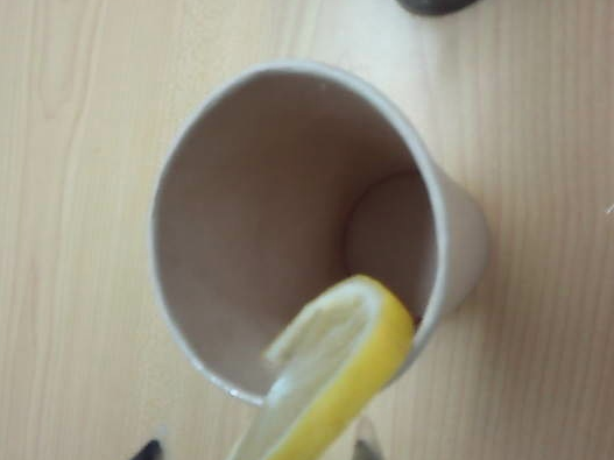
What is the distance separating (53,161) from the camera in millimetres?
301

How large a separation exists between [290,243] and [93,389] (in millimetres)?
172

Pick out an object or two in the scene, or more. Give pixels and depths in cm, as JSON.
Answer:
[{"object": "lemon slice", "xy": [331, 377], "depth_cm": 9.0}]

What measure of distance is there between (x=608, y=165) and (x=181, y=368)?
193 mm

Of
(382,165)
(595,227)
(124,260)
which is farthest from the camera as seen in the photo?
(124,260)

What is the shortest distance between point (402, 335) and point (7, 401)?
1.002 feet

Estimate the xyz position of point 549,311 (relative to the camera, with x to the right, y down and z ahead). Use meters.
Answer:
(0.078, 0.026, 0.170)

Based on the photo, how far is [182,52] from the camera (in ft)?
0.837

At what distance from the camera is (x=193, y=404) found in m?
0.242

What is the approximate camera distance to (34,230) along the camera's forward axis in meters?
0.308

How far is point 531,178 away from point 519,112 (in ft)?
0.074

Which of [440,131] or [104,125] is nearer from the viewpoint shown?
[440,131]

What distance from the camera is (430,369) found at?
0.188 metres

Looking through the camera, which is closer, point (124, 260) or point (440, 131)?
point (440, 131)

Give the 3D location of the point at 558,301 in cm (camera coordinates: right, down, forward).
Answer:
(8.0, 2.3, 16.9)

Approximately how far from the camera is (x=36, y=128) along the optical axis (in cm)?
31.0

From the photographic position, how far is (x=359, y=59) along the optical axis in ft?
0.683

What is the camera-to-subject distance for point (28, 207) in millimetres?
311
